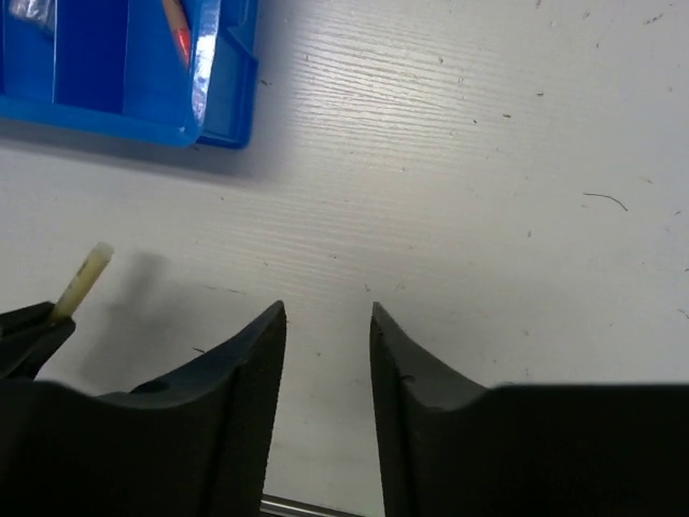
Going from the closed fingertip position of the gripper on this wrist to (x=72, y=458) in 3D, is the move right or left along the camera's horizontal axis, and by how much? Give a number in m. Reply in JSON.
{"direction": "left", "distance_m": 0.018}

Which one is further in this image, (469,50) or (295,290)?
(295,290)

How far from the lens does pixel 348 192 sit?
27.2 cm

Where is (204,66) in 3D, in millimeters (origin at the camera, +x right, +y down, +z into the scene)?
(-63, -88, 186)

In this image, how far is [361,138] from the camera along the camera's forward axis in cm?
26.5

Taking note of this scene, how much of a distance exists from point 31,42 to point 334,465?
35.3 centimetres

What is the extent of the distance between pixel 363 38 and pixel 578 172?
155 mm

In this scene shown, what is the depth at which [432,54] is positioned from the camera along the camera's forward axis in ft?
0.824

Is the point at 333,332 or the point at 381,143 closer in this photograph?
the point at 381,143

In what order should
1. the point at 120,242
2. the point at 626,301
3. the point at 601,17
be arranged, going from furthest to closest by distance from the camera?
1. the point at 120,242
2. the point at 626,301
3. the point at 601,17

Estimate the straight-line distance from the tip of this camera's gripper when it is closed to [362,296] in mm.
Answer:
137

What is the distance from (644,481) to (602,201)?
27.1cm

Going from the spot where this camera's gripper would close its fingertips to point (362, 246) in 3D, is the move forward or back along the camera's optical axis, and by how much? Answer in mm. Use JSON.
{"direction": "forward", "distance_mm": 129}

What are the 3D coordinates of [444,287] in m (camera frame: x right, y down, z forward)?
(0.065, 0.015, 0.278)

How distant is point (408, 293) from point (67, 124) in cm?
21.0

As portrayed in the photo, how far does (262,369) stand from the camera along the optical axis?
0.353 ft

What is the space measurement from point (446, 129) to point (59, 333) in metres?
0.259

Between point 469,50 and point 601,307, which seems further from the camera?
point 601,307

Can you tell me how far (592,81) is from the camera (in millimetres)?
245

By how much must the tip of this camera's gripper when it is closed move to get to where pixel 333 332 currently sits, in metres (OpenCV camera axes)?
(-0.002, 0.030, 0.142)

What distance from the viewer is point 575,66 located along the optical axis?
0.245 metres

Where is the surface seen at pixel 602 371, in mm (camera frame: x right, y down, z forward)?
(172, 71, 279)

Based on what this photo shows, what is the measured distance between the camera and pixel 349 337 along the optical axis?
291 millimetres

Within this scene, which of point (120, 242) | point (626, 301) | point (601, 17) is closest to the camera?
point (601, 17)

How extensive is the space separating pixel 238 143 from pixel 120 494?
24.5cm

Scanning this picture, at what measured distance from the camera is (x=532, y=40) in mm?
244

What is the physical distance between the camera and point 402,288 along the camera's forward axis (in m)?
0.281
